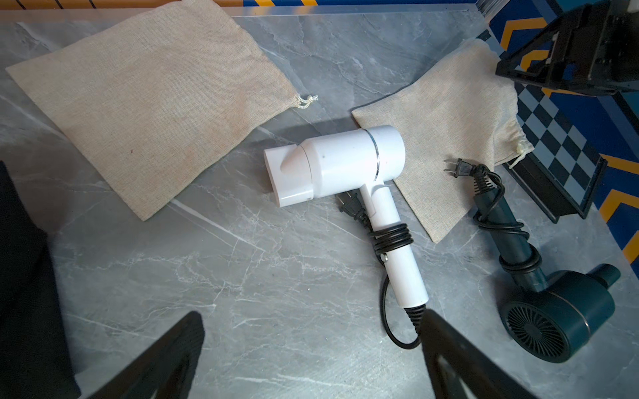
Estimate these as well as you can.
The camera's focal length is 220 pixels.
Compute the x-y correction (tool frame, no approach) needed to point the gripper at the white hair dryer at pixel <340, 162>.
right by 3.0cm / up by 1.0cm
Which ways, and how much each, should the gripper shift so its fingertips land on the cloth at pixel <160, 90>?
left by 18.2cm / up by 7.3cm / forward by 23.1cm
How far forward until the jaws are level with the white hair dryer at pixel <340, 162>?
16.5cm
Sideways, where's the dark teal hair dryer at pixel <564, 305> compared to the fingertips?
right by 29.6cm
How far ahead along the tool axis is the dark teal hair dryer at pixel <564, 305> from the TCP?
11.7cm
